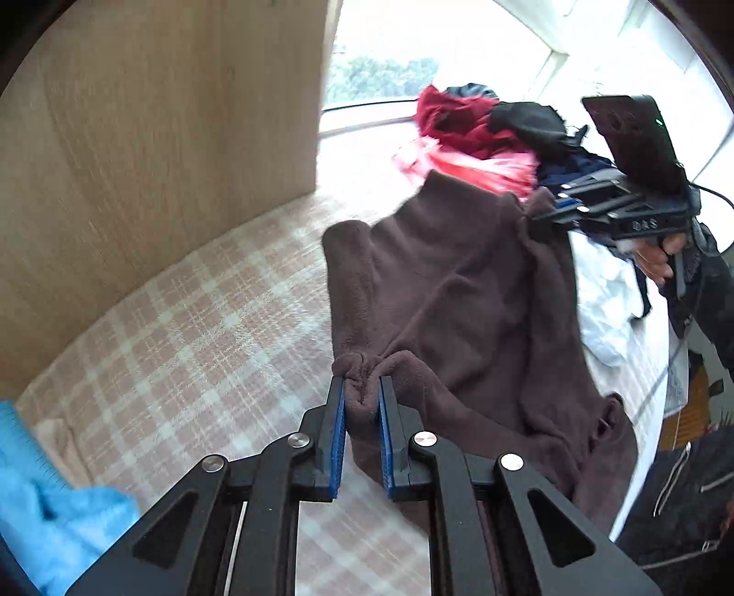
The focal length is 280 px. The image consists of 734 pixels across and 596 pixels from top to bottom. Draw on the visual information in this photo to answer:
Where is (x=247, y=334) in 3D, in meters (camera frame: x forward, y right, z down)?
(0.172, -0.076, 0.015)

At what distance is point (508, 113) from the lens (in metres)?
0.274

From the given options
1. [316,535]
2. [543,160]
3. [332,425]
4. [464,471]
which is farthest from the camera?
[543,160]

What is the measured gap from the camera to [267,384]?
0.162 meters

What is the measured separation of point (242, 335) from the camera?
0.559ft

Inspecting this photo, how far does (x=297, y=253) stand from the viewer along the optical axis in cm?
20.6

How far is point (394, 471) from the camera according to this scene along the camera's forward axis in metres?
0.067

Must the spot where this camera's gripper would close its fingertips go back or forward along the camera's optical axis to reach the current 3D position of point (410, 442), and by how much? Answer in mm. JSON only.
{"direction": "back", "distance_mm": 55}

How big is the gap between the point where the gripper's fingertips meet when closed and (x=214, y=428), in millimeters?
98

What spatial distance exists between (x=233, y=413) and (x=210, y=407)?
0.015m

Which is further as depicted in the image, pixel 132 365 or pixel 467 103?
pixel 467 103

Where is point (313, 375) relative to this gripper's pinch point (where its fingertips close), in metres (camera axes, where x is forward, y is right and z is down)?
(0.041, -0.032, 0.005)

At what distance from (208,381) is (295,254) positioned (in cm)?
11.1

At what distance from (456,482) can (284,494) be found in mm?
42

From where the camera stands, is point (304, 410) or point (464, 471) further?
point (304, 410)

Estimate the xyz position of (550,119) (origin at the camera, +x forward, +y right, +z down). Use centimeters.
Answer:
(28.6, 28.8, -29.7)

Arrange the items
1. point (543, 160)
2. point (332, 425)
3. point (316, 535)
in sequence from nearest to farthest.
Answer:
point (332, 425) → point (316, 535) → point (543, 160)

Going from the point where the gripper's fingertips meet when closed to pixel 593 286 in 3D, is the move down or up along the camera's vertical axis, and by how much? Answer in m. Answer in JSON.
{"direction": "up", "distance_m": 0.065}

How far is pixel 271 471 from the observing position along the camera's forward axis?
0.061 m

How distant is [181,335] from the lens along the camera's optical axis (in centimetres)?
16.0

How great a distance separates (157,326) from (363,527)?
19.0 cm

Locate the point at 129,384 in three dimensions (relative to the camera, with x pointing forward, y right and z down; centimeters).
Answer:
(13.5, -15.8, 5.0)

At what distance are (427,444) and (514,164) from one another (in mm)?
350

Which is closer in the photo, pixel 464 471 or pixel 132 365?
pixel 464 471

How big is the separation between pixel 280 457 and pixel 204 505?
26 millimetres

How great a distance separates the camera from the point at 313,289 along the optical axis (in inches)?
7.72

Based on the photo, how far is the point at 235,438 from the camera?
0.469 ft
